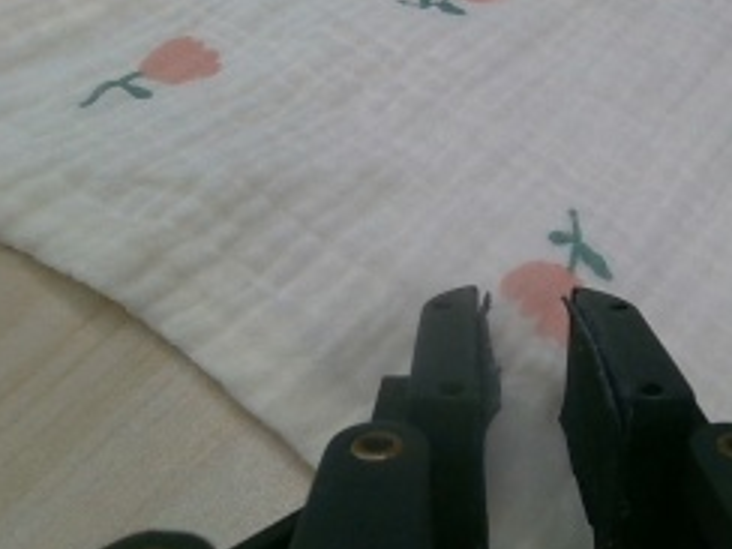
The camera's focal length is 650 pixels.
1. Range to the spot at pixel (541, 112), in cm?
15
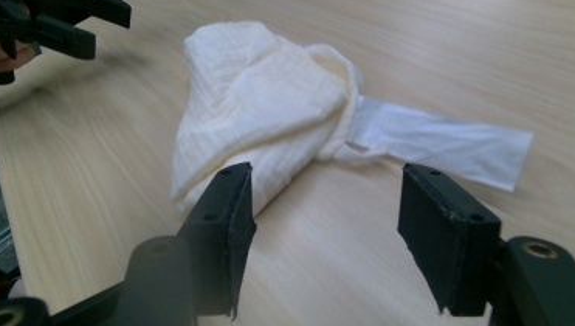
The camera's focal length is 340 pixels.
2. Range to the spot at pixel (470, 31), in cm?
26
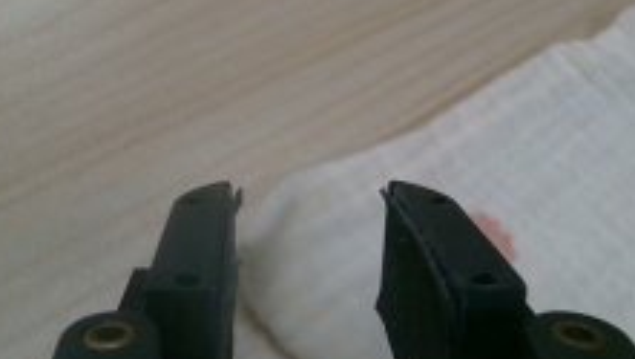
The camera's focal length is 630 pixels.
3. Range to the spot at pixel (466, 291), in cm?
7
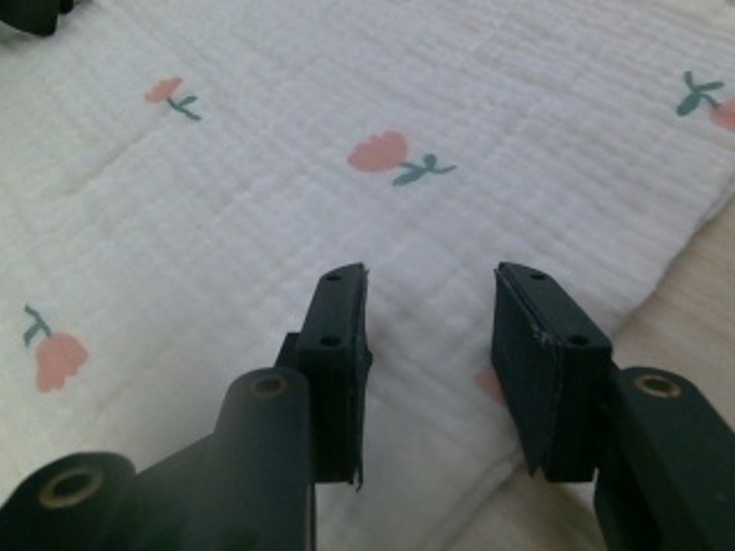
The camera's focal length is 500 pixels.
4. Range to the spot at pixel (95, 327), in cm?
13
